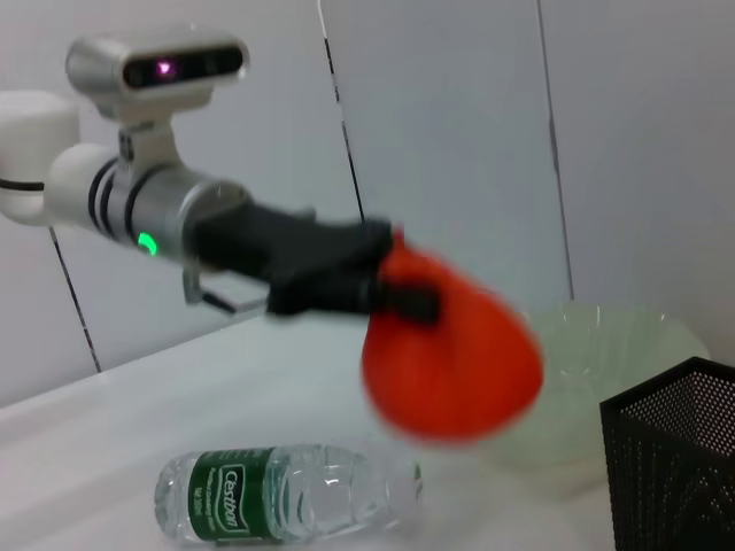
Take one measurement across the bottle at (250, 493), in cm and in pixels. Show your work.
Actual size ≈ 17.9 cm
Edge pixels: (155, 495), (420, 492)
Apparent size = √((420 - 155)² + (495 - 492)²) = 265 px
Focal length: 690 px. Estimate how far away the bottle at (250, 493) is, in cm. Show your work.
Distance = focal length × actual size / apparent size = 690 × 17.9 / 265 = 46.6 cm
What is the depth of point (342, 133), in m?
0.996
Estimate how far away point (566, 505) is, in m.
0.453
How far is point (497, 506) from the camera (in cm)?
46.5
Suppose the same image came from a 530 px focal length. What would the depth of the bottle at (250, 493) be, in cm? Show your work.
Distance = focal length × actual size / apparent size = 530 × 17.9 / 265 = 35.8 cm
